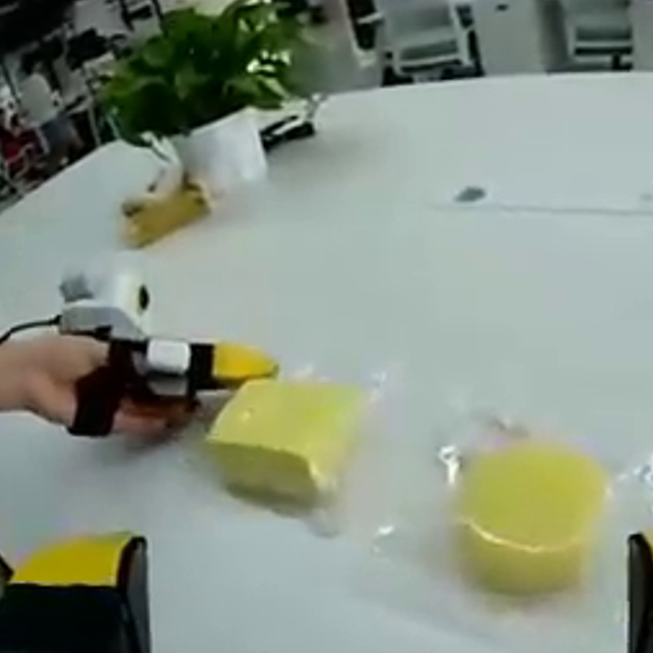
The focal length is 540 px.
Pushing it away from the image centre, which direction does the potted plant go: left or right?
left
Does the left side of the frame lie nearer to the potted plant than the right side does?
yes
